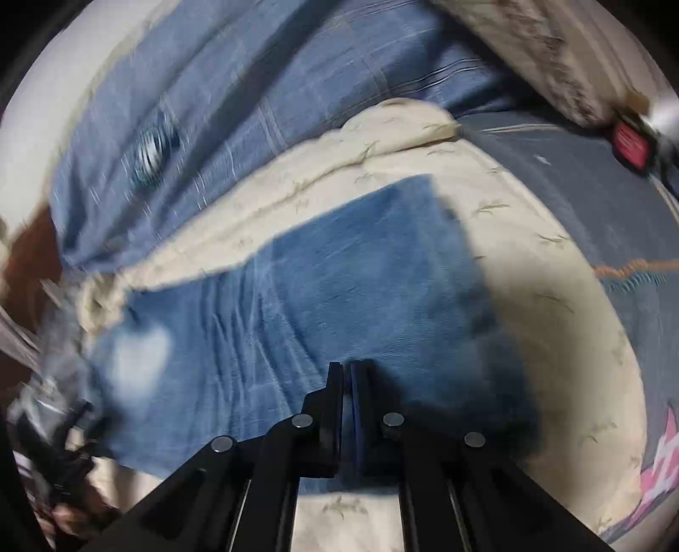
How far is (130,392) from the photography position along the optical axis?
20.5 cm

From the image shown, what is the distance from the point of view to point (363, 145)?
8.37 inches

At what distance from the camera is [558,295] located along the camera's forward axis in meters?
0.106

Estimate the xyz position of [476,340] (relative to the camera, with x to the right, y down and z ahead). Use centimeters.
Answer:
(6.0, 1.9, 10.7)

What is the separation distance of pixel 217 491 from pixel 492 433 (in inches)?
4.19

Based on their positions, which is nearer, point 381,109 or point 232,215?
point 381,109

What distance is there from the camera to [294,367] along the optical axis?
0.439 feet

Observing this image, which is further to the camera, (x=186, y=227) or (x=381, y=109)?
(x=186, y=227)

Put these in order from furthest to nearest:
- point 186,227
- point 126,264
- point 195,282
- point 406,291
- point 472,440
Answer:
point 126,264
point 186,227
point 195,282
point 406,291
point 472,440

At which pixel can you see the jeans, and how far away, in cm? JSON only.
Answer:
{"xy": [340, 280], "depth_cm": 14.2}

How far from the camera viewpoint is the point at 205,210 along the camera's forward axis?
35.3 cm

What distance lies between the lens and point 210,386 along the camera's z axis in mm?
159

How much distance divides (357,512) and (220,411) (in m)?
0.104

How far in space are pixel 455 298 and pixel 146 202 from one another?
0.527 meters

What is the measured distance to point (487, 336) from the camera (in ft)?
0.353

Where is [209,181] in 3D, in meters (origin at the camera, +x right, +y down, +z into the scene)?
(-0.210, -0.183, 0.339)

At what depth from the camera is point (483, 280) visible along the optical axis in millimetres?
126

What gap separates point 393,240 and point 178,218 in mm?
406
